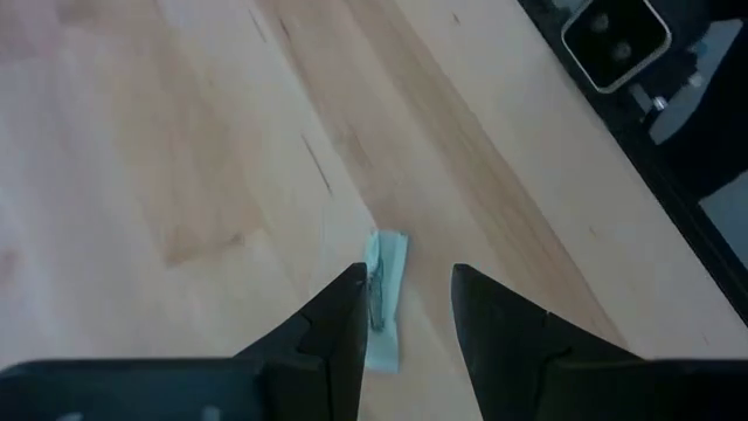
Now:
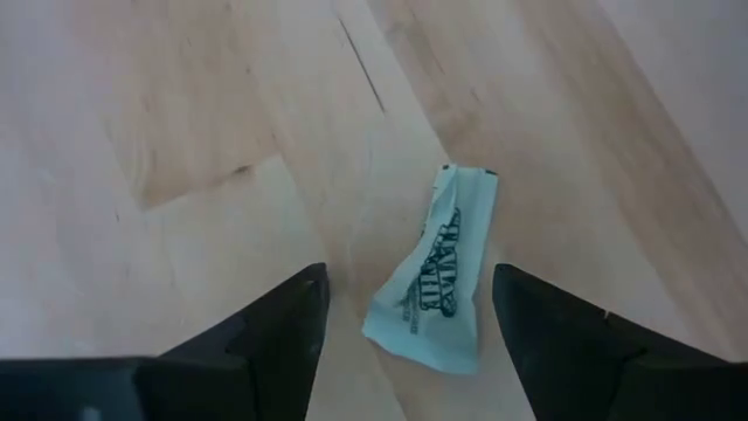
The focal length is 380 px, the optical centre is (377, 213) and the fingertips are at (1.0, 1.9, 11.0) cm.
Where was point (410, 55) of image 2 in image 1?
[350, 157]
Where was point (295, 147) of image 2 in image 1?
[272, 222]
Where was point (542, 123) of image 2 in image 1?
[439, 198]
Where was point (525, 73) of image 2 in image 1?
[428, 165]
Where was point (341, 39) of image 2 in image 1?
[304, 148]
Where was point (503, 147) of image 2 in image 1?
[413, 216]
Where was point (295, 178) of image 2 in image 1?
[273, 243]
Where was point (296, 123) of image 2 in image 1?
[273, 206]
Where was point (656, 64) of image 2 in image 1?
[515, 156]
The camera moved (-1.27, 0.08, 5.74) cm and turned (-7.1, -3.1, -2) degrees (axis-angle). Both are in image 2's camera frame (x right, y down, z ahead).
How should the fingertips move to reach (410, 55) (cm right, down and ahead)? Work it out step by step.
Same point in image 1: (350, 157)
Lens distortion: small
Corrected for the turn = (350, 157) rotated by (7.1, 3.1, 2) degrees = (373, 107)
Shift in y = 107 - 55 = 52 px
Pixels from centre = 107 - 213 = -106 px
Depth = (focal length * move down - pixels from centre * move ahead) / shift = (380 * 0.08 - (-106) * 5.74) / 52 = (30.4 - (-608.44)) / 52 = 638.84 / 52 = 12.3 cm
Right of the camera = (x - centre x) * depth / focal length = (410 - 377) * 12.3 / 380 = 1.1 cm
Down from the camera = (y - centre y) * depth / focal length = (55 - 213) * 12.3 / 380 = -5.1 cm
Offset = (right, down, depth) - fingertips = (1.1, -5.1, 12.3) - (1.0, 1.9, 11.0) = (0.1, -7.0, 1.3) cm
Between the fingers? no
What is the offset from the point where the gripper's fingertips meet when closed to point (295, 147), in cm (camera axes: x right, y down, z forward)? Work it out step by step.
Same point in image 1: (272, 222)
Lens distortion: small
Corrected for the turn = (272, 222) rotated by (7.1, 3.1, 2) degrees = (294, 172)
Shift in y = 172 - 147 = 25 px
Pixels from centre = 172 - 213 = -41 px
Depth = (focal length * move down - pixels from centre * move ahead) / shift = (380 * 0.08 - (-41) * 5.74) / 25 = (30.4 - (-235.34)) / 25 = 265.74 / 25 = 10.6 cm
Right of the camera = (x - centre x) * depth / focal length = (295 - 377) * 10.6 / 380 = -2.3 cm
Down from the camera = (y - centre y) * depth / focal length = (147 - 213) * 10.6 / 380 = -1.8 cm
Offset = (right, down, depth) - fingertips = (-2.3, -1.8, 10.6) - (1.0, 1.9, 11.0) = (-3.3, -3.7, -0.4) cm
Between the fingers? no
